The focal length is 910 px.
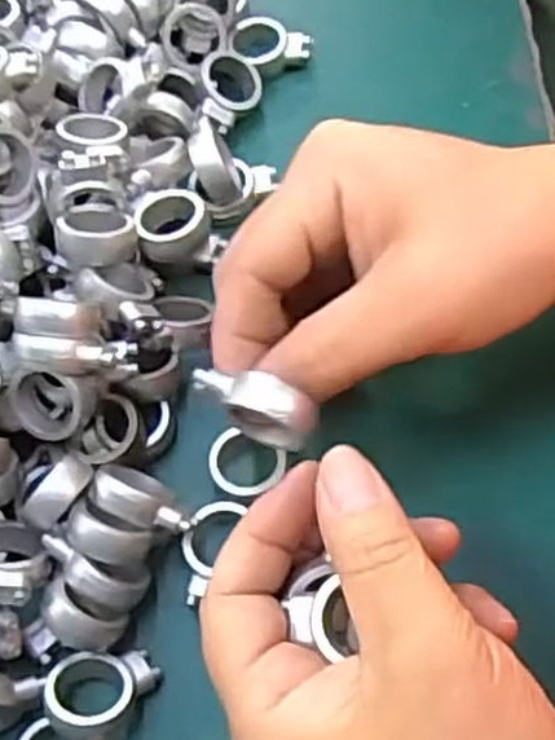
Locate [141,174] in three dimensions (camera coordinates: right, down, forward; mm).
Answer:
(-48, -69, 332)

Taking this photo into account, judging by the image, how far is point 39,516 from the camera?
27.4 centimetres

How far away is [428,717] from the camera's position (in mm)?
185

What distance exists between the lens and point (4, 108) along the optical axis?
328 millimetres

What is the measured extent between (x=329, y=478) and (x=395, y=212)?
7.3 cm

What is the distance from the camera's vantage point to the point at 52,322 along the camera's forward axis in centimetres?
27.8

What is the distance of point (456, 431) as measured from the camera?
30.2 cm

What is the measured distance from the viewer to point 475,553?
0.28 m

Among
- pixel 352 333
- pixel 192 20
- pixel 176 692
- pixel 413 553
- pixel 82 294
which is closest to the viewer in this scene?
pixel 413 553

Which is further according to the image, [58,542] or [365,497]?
[58,542]

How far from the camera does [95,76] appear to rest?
1.173 feet

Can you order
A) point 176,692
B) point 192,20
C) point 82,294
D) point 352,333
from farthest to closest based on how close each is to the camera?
point 192,20
point 82,294
point 176,692
point 352,333

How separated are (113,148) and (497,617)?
0.686ft

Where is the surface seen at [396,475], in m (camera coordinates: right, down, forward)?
(0.038, 0.034, 0.293)

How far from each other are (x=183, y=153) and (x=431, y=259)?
13.6 cm

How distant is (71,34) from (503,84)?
0.556ft

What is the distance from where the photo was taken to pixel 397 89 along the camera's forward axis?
38.6cm

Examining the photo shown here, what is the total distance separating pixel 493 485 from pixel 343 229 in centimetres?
10.2

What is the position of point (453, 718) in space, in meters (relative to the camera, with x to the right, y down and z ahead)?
(0.037, 0.072, 0.184)

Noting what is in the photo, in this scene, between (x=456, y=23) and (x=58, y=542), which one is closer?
(x=58, y=542)

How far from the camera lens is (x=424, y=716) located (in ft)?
0.61

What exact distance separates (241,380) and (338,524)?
0.172 ft

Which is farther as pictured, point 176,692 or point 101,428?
point 101,428
